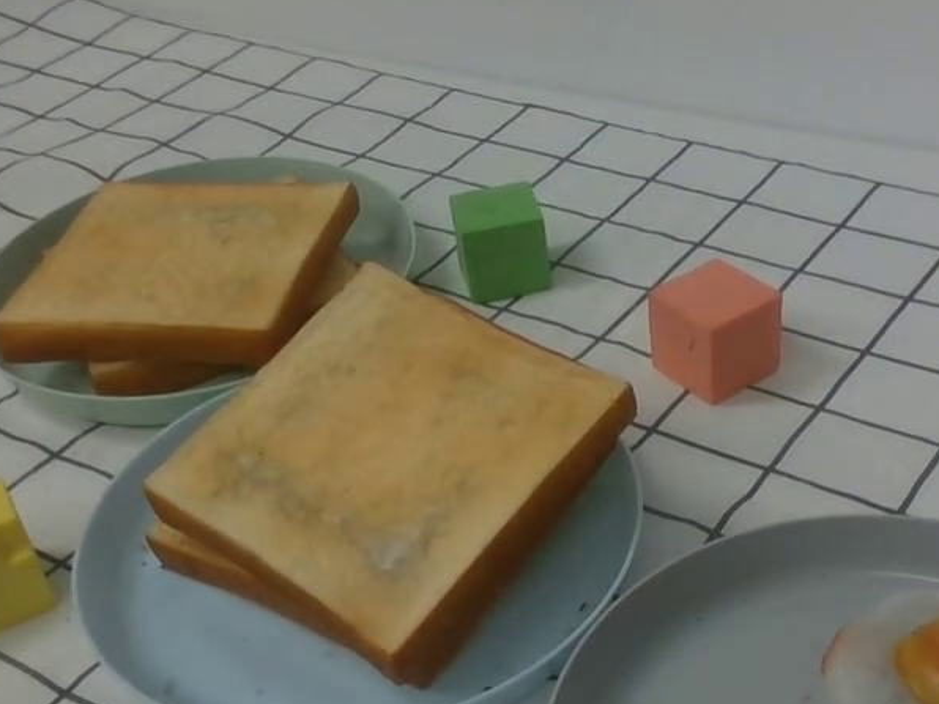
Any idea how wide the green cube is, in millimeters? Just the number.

36

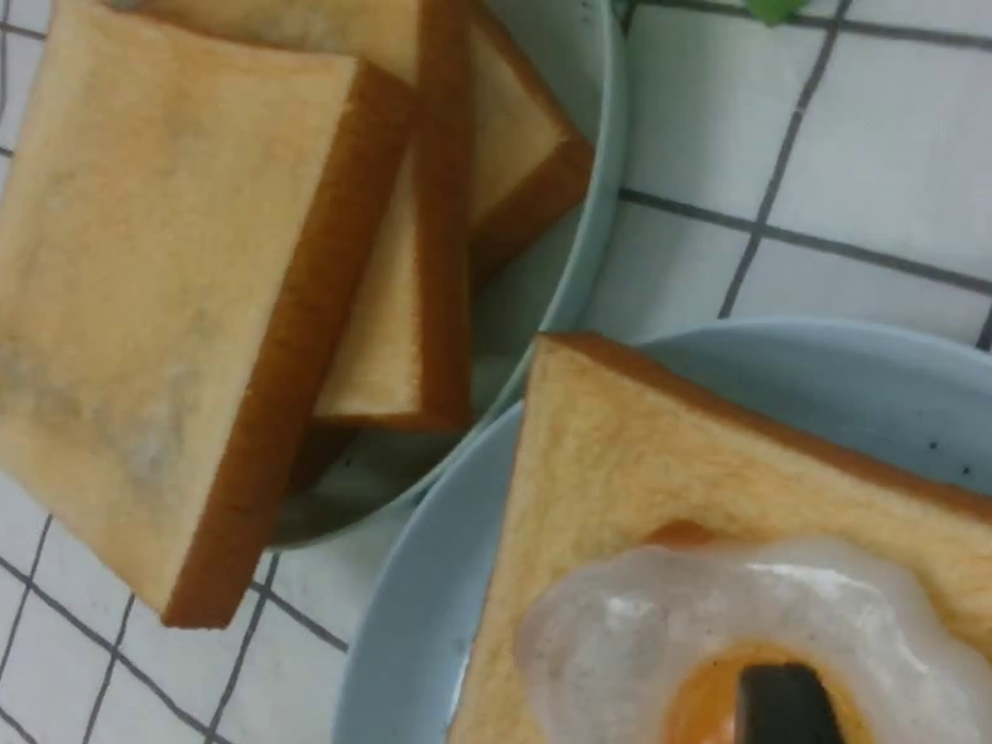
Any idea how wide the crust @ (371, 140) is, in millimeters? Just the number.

14

